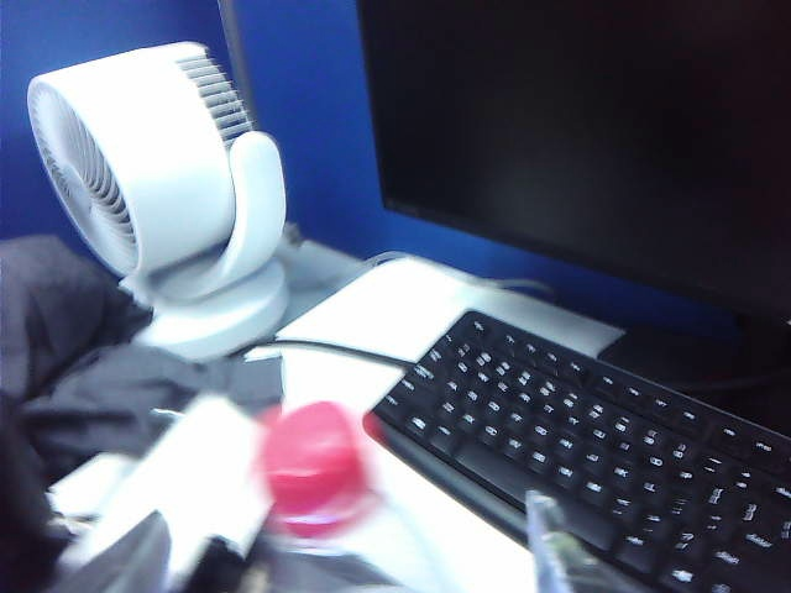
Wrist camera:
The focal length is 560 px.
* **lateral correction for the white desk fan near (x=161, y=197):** Left
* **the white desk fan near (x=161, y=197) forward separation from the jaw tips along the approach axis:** 38 cm
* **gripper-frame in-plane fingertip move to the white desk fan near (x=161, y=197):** Left: 20 cm and down: 10 cm
